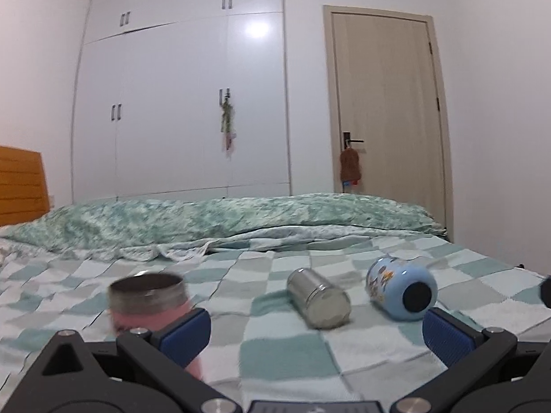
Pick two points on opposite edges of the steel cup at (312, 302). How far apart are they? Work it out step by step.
True span ~ 6.8 cm
Endpoints: (298, 312), (337, 285)
Apparent span = sqrt((337 - 298)**2 + (312 - 285)**2) = 47 px
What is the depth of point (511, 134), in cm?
171.2
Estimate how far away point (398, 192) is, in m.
2.365
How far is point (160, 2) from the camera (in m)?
1.980
